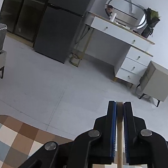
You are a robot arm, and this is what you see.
Could you work out the distance between the spot at pixel (15, 59) and the dark grey fridge at (73, 7), in centimetres? -> approx 86 centimetres
Say how far the spot at pixel (14, 10) is from the spot at pixel (82, 61). Give it in centimetres. -> Roughly 129 centimetres in a straight line.
Can you tell how far the dark grey fridge at (73, 7) is from the camera, in centimetres? -> The depth is 142 centimetres.
From the camera's point of view, which is nearer: the spot at pixel (8, 50) or the spot at pixel (82, 61)? -> Looks like the spot at pixel (8, 50).
Tell me the distance from the camera to the spot at pixel (15, 59). Give it in centimetres. -> Around 141 centimetres.
Check whether the distance from the camera to the spot at pixel (85, 57) exceeds 300 centimetres. Yes or no? -> no
Estimate how far from the lens the spot at pixel (105, 2) is. Give it in centimetres. -> Somewhere near 175 centimetres.
